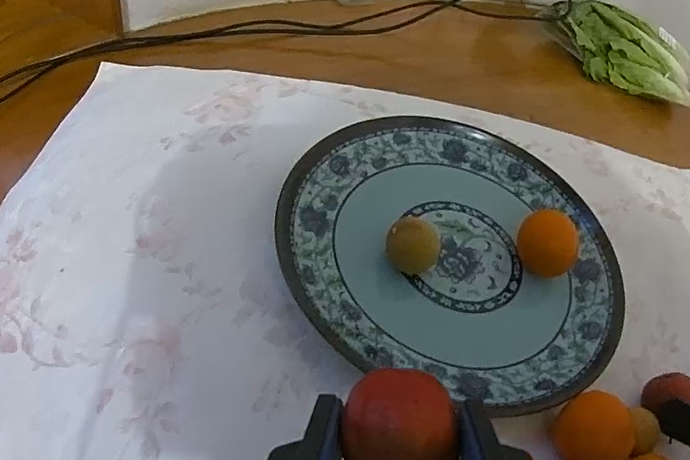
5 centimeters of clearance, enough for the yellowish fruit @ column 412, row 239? Yep
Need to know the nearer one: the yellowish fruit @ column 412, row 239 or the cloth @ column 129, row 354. The cloth
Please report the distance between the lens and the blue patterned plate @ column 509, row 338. 19.7 centimeters
